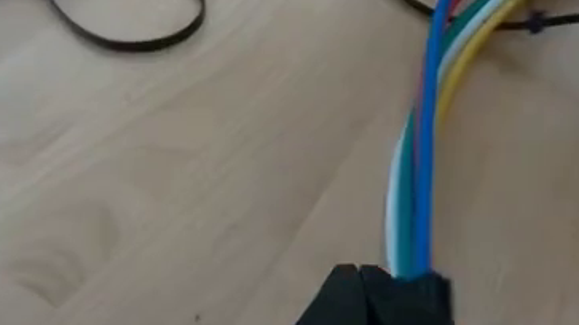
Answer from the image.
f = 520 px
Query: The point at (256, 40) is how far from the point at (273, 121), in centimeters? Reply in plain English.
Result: Straight line: 4.3 cm.
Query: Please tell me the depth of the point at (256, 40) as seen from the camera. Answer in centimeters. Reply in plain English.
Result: The depth is 20.8 cm.
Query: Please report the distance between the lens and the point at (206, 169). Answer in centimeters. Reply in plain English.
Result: 16.8 cm or so.
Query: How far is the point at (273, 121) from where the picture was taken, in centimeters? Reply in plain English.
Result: Maybe 18.2 cm.
